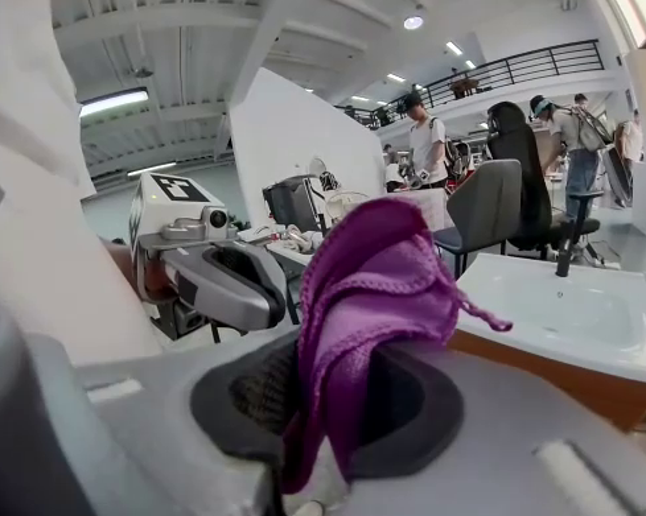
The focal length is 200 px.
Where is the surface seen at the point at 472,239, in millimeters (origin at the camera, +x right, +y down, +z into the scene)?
(721, -69, 823)

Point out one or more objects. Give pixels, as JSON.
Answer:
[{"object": "purple cloth", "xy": [371, 275]}]

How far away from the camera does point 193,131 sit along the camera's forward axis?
3.23m

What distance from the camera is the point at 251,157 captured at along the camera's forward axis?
8.582ft

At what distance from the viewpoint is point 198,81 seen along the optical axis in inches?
70.15

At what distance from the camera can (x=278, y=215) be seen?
2784 millimetres

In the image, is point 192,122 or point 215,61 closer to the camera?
point 215,61

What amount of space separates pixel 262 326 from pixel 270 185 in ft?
10.03

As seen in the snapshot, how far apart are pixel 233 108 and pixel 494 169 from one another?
10.577 ft

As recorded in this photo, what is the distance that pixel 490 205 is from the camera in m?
0.73

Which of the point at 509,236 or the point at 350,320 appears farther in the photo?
the point at 509,236

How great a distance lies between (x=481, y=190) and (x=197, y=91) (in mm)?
3521

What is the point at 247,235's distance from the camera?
2296 mm

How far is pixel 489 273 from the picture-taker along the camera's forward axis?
566mm

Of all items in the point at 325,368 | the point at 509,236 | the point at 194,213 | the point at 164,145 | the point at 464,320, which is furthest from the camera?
the point at 164,145

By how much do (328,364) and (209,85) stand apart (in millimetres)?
3446

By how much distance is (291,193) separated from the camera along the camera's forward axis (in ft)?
8.37

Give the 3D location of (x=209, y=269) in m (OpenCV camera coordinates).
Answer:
(-0.088, 0.011, 0.145)
